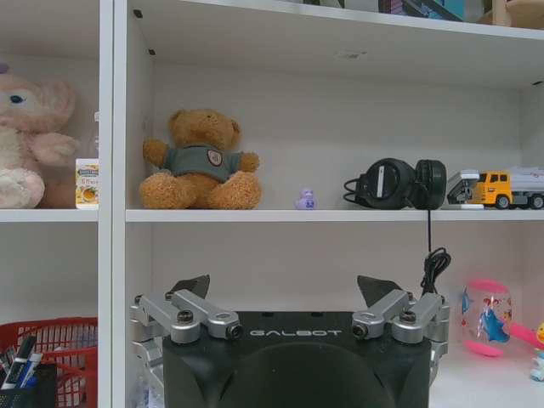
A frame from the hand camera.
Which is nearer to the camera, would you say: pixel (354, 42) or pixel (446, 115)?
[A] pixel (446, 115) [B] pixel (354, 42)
B
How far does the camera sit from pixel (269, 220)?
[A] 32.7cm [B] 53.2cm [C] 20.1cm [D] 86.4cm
B
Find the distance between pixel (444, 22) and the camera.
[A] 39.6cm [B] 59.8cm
B
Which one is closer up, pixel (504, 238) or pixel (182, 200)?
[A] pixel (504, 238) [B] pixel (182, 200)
B
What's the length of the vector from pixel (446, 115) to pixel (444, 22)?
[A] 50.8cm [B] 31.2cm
B
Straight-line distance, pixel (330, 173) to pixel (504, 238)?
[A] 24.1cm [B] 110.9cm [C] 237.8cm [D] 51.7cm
D
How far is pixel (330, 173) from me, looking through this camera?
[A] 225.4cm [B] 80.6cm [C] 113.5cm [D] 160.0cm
B
